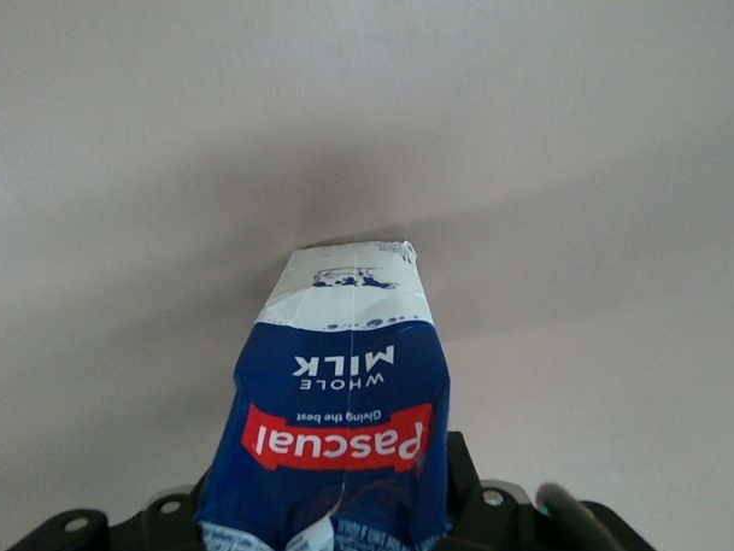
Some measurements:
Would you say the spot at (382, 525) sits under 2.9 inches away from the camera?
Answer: No
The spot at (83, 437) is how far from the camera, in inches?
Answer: 12.8 inches
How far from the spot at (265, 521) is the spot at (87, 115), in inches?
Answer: 9.4 inches
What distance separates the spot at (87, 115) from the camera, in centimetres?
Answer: 24.8 centimetres
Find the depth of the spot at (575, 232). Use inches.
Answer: 11.2 inches
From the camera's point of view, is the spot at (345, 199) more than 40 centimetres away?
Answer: No
